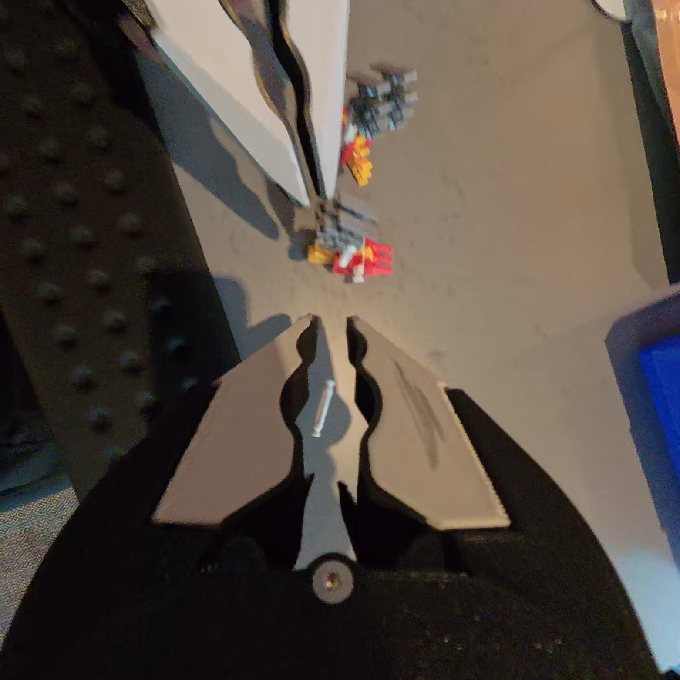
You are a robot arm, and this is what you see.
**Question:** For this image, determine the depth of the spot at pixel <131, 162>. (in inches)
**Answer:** 7 in

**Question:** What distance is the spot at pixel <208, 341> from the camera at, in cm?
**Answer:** 18 cm

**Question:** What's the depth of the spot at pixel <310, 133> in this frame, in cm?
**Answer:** 12 cm

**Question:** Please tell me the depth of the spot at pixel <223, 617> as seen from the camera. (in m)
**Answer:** 0.05 m

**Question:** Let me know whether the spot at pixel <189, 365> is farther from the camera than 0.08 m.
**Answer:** yes

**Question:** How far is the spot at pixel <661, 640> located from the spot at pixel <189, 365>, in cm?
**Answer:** 38 cm

